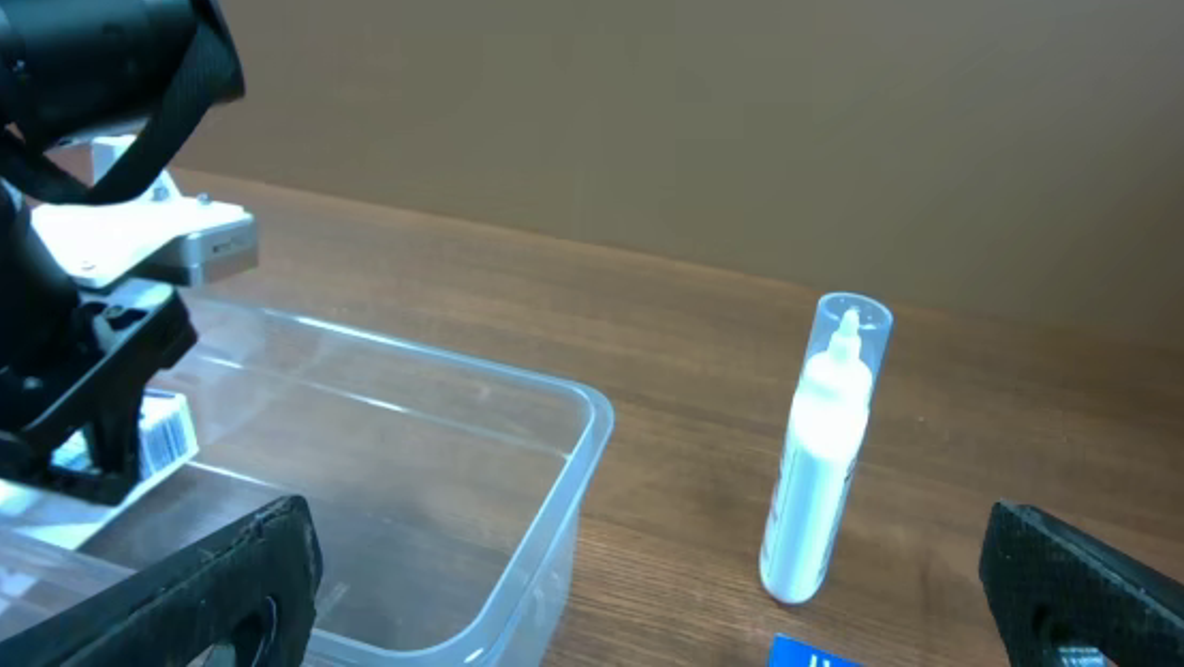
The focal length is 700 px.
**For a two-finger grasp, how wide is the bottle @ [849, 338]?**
That'd be about 2.7 cm.

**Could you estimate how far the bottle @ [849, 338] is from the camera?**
Approximately 27.0 cm.

